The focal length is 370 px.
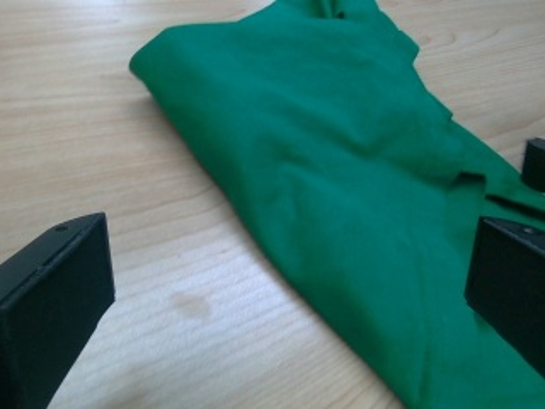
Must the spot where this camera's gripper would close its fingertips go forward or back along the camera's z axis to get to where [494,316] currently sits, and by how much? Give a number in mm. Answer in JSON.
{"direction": "back", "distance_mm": 31}

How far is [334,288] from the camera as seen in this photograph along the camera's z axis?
6.16 inches

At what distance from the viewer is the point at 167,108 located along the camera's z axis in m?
0.189

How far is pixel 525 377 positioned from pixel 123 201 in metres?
0.186

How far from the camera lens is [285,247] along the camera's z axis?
0.547ft

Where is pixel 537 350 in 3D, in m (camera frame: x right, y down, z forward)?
(0.050, 0.028, 0.072)

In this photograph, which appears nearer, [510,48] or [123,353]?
[123,353]

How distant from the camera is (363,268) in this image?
0.537 ft

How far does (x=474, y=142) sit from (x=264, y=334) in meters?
0.188

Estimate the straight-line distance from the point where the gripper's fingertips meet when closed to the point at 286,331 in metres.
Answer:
0.057

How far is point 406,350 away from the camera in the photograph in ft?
0.488

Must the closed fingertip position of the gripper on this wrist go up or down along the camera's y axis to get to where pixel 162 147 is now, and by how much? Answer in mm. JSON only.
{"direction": "up", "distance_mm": 36}

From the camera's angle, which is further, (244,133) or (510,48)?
(510,48)

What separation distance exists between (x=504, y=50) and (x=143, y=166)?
35.1cm

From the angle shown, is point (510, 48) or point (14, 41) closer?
point (14, 41)

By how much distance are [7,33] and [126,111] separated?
0.324ft

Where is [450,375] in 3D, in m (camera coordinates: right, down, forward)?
(0.071, 0.068, 0.150)

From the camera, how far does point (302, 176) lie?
0.185 m

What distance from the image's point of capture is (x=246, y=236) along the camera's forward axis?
6.72 inches

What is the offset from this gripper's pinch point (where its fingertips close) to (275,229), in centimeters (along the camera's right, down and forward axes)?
(-0.4, 0.5, 5.7)

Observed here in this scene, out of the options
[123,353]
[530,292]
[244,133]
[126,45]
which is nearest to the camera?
[530,292]

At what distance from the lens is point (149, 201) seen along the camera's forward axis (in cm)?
16.9

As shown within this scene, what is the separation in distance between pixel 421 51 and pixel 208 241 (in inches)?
10.13

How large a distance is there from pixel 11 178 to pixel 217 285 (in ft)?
0.346

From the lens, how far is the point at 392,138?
0.214 m

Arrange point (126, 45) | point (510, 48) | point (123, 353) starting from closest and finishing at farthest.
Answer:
1. point (123, 353)
2. point (126, 45)
3. point (510, 48)

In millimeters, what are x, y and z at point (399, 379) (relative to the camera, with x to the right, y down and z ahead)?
(49, 67, 144)
